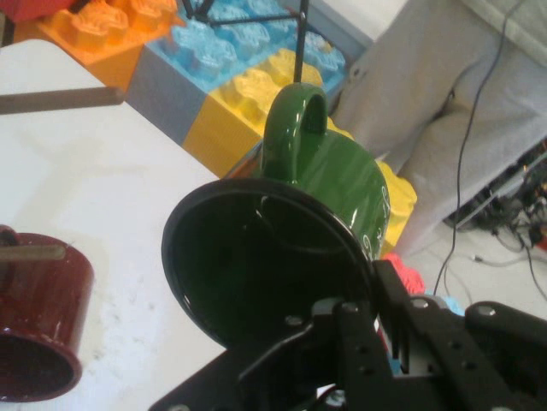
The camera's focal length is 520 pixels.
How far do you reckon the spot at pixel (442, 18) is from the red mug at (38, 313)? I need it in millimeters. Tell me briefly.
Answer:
Straight line: 840 mm.
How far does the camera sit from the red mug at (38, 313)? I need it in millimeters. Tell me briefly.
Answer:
362 mm.
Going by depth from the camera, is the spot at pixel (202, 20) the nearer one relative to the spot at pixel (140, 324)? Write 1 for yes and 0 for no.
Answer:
0
